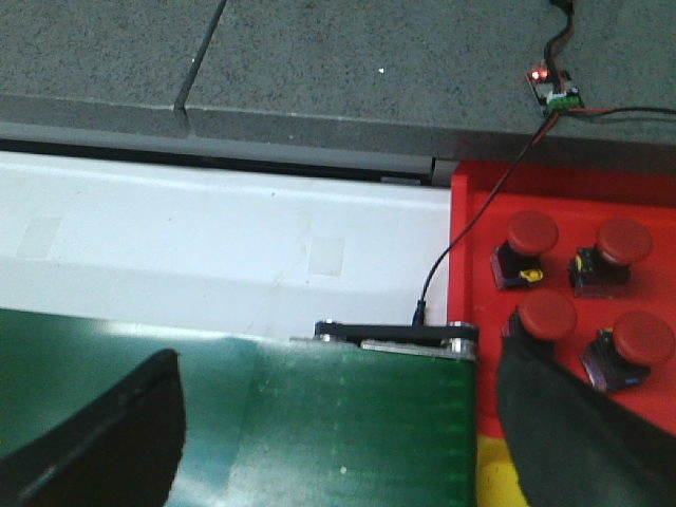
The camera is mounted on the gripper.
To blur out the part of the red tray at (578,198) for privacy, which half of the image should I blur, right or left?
Right
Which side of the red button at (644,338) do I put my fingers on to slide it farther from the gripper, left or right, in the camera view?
Left
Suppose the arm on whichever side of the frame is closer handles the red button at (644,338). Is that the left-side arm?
No
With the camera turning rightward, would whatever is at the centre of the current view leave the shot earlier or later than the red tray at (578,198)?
Earlier
